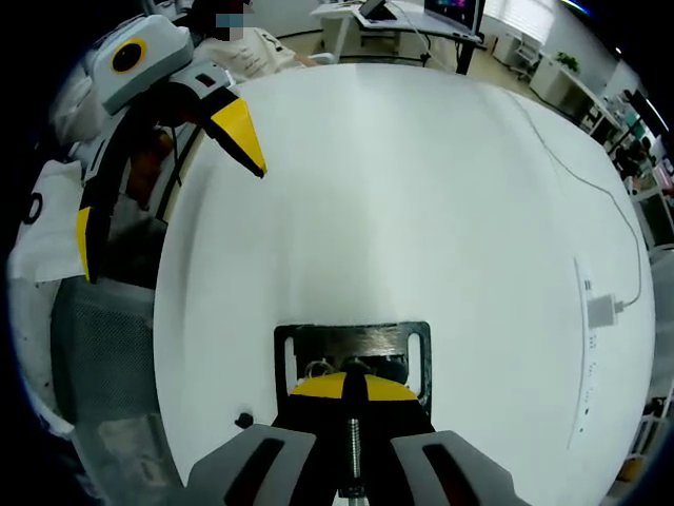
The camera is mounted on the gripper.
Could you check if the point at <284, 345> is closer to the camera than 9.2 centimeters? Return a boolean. False
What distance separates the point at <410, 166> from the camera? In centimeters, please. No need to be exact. Estimated at 24 centimeters.
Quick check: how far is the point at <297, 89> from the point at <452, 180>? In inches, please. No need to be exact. They're about 12 inches apart.
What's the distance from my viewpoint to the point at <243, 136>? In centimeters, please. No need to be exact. Close to 10 centimeters.
